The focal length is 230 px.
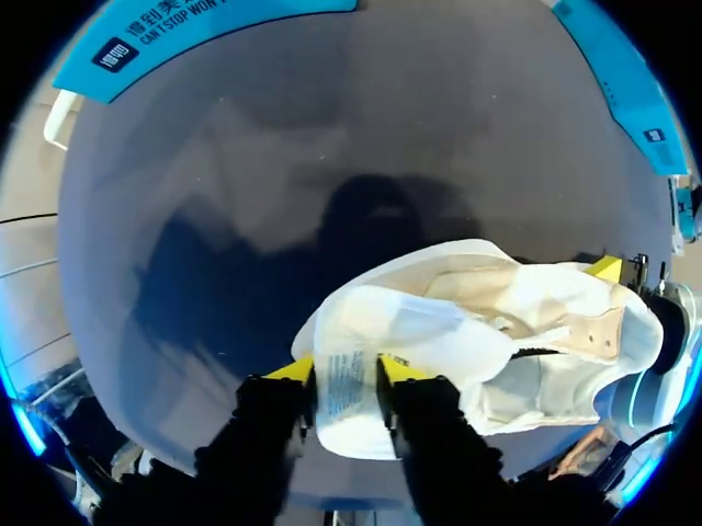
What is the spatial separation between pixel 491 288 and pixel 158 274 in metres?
0.272

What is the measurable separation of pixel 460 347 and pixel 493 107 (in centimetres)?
18.3

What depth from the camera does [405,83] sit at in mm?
128

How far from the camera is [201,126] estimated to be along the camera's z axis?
13.5 centimetres

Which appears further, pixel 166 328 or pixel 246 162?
pixel 166 328

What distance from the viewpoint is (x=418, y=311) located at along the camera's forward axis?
0.100 metres

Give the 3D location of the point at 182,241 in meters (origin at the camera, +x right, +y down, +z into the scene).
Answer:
(-0.135, -0.022, 0.152)

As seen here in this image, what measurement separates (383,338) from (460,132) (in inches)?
5.88

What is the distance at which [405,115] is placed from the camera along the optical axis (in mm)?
133

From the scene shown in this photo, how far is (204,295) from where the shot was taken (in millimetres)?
158

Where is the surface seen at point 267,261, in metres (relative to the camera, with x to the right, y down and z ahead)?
(-0.056, -0.005, 0.153)

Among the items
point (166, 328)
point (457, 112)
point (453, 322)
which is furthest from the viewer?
point (166, 328)

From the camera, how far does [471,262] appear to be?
137 millimetres

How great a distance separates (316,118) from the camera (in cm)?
13.5

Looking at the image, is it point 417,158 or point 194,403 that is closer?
point 417,158

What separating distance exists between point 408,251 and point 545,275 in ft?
0.386

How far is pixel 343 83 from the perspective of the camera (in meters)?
0.130
